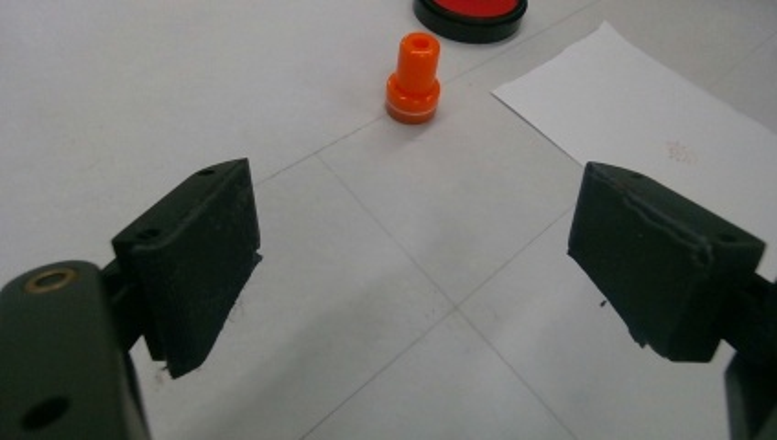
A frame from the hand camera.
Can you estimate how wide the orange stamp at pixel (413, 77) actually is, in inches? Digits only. 0.9
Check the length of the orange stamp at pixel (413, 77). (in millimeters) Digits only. 39
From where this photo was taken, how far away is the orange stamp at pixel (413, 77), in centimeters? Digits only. 17.8
